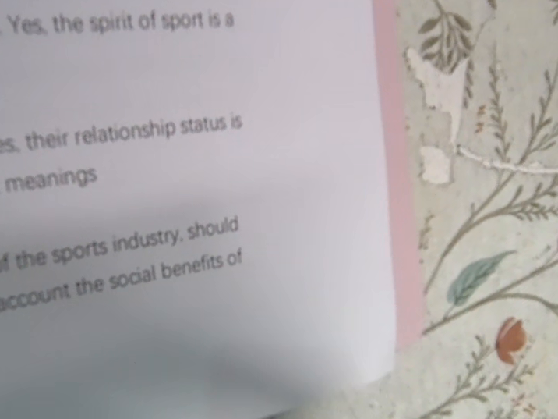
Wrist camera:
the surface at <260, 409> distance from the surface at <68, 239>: 2 inches
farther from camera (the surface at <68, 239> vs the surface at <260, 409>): the surface at <260, 409>
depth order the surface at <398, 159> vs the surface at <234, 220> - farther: the surface at <398, 159>
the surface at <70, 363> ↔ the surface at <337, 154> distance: 3 inches
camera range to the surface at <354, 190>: 5 inches
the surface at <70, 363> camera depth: 4 inches
